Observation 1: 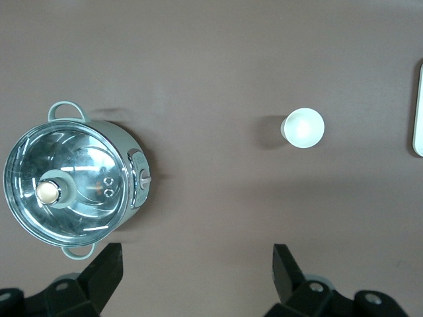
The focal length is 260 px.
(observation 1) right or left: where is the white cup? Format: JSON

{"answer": "right"}

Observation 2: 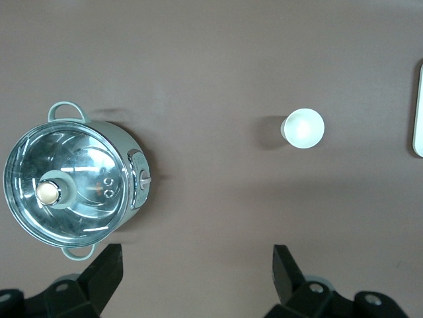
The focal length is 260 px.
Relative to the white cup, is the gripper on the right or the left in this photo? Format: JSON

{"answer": "left"}

